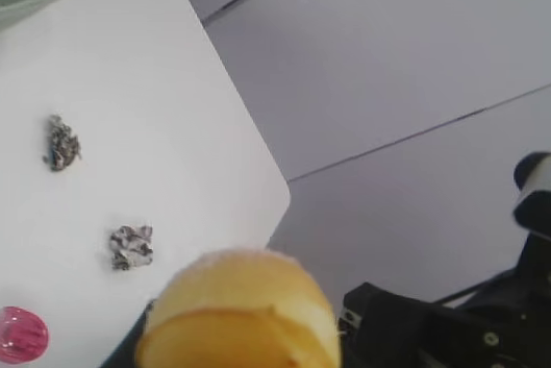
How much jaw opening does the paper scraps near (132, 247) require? 4.0 centimeters
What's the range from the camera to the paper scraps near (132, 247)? 49.0 centimeters
